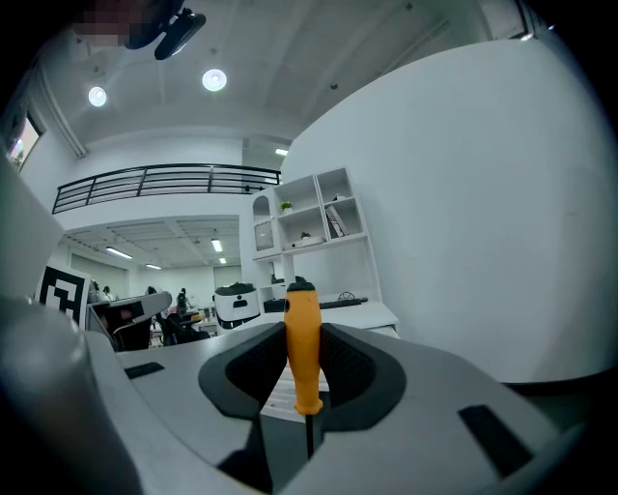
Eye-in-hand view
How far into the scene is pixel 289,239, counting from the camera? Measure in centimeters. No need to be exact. Roughly 133 cm from the viewpoint.
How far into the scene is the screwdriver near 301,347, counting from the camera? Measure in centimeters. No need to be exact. Roughly 10 cm from the viewpoint.
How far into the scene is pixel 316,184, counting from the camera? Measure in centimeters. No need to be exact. Roughly 114 cm from the viewpoint.
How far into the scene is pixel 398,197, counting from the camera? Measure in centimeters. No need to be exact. Roughly 98 cm from the viewpoint.
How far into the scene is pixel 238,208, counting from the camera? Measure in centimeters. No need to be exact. Roughly 231 cm from the viewpoint.
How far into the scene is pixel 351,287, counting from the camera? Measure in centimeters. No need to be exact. Roughly 143 cm from the viewpoint.
